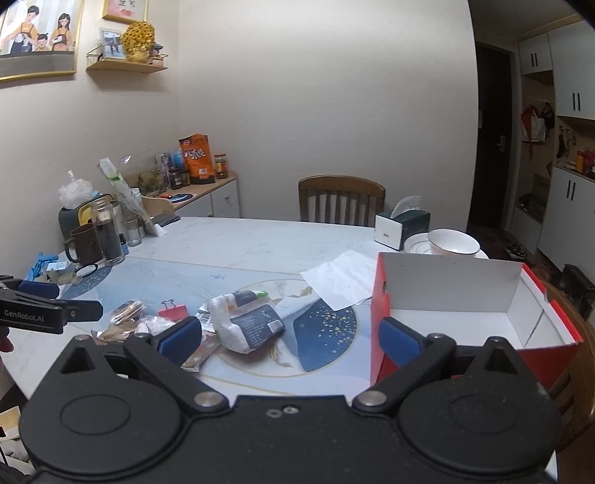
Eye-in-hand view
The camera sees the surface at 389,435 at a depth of 4 cm.
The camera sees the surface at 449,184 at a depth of 123 cm.
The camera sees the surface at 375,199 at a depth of 130 cm.
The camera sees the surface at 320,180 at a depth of 136 cm.
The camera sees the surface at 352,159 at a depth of 132 cm.
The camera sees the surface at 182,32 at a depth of 116 cm.
